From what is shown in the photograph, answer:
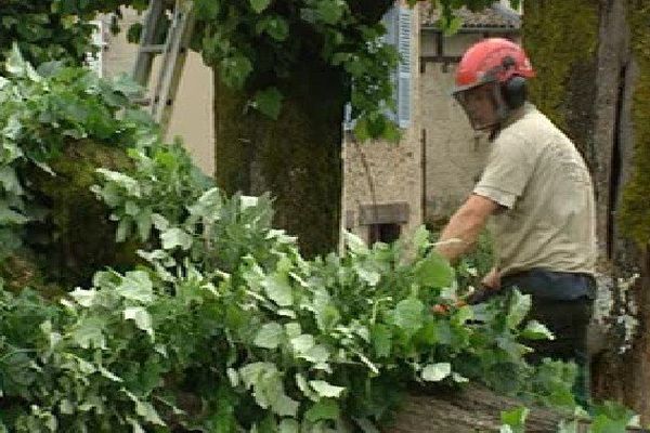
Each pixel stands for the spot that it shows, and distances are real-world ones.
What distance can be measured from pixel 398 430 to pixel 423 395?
0.34ft

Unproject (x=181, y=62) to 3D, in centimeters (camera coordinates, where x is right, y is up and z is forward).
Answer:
(-68, 73, 1100)

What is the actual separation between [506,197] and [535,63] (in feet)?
7.79

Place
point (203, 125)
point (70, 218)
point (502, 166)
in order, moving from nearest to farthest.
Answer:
point (70, 218), point (502, 166), point (203, 125)

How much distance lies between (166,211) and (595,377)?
425 centimetres

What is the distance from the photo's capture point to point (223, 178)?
33.1ft

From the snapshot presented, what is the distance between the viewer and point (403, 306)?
5.02 m

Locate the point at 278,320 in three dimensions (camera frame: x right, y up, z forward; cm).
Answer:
(-10, -23, 505)

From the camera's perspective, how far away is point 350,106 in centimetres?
1083

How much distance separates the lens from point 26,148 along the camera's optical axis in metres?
5.96

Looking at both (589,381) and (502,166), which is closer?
(502,166)

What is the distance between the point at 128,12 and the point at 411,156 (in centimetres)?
741

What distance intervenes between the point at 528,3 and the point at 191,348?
16.5 ft

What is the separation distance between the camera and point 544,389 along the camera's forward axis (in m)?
5.49

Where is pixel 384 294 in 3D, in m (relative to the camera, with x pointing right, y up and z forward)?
(0.13, -0.17, 5.11)

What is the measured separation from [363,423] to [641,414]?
487 cm

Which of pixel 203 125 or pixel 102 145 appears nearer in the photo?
pixel 102 145

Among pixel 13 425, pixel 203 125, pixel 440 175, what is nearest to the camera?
pixel 13 425

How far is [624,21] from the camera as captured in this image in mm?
9241

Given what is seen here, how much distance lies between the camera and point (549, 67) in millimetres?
9619

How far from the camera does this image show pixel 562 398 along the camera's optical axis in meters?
5.43

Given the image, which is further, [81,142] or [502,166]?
[502,166]

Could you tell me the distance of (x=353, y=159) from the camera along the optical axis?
24.4 m
